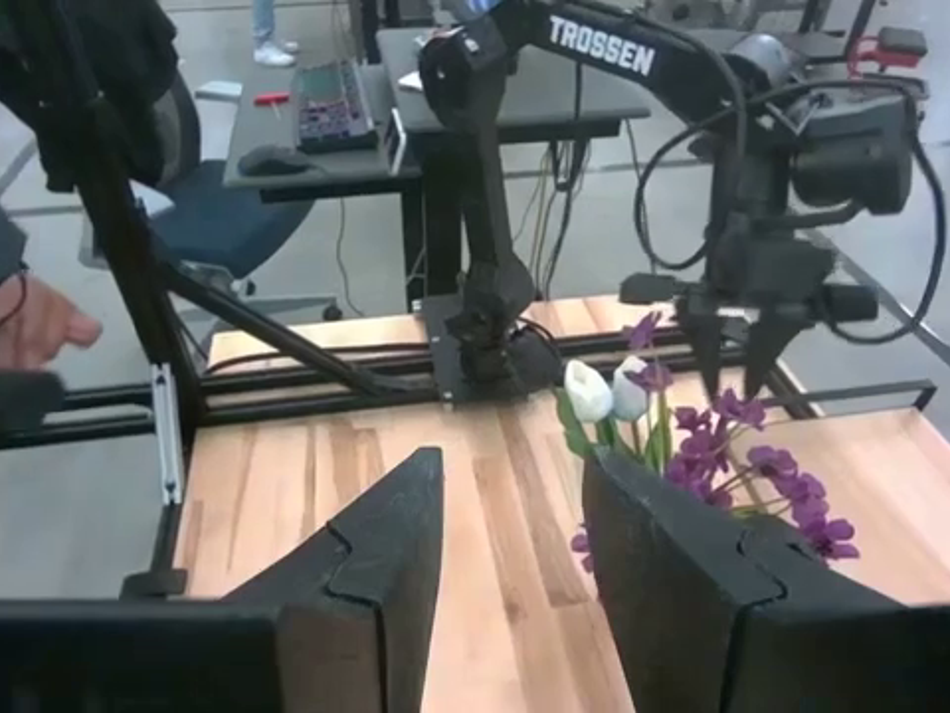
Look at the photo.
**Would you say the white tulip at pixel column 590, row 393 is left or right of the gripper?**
Right

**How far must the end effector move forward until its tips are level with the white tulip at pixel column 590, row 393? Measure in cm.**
31.3 cm

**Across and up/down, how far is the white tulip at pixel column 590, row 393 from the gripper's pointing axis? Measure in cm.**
8.4 cm to the right; 12.2 cm down

